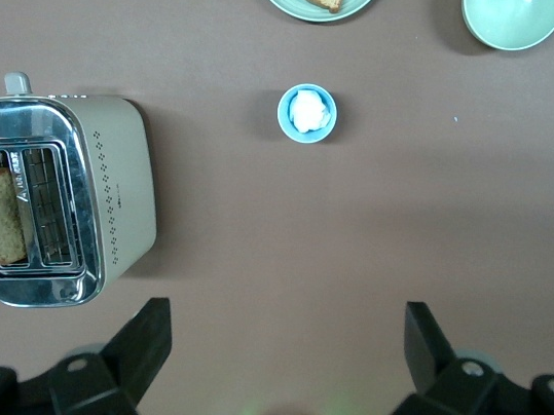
What left-right and up-down translation of the end effector aligns it with the toaster located at (x=74, y=150), leaving depth alone?
Roughly 25.6 cm left and 6.3 cm up.
Report the depth value at the toaster located at (x=74, y=150).
Approximately 43.9 cm.
